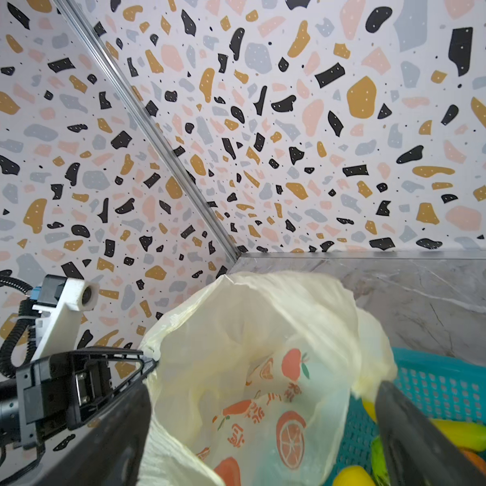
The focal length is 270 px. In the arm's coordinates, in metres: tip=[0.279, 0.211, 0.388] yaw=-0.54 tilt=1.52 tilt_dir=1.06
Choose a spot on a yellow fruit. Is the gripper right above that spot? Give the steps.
Yellow fruit: at (470, 436)
Going straight down, the gripper lands: below the image
Offset right in the image: about 0.099 m
Offset up in the image: about 0.105 m
Image right, in the arm's axes = (cos(yaw), sin(yaw)) = (cos(-0.54), sin(-0.54)) = (0.858, -0.514)
Image up, in the arm's axes = (-sin(yaw), cos(yaw)) = (0.514, 0.858)
Move = offset right * image right + offset up * image up = 0.099 * (0.858, -0.514) + 0.105 * (0.514, 0.858) = (0.139, 0.039) m
Target = tip + move = (0.279, 0.211) + (0.139, 0.039) = (0.418, 0.250) m
Length of the move = sqrt(0.139^2 + 0.039^2) = 0.144 m
Lined up (within 0.02 m)? 0.144 >= 0.02, so no
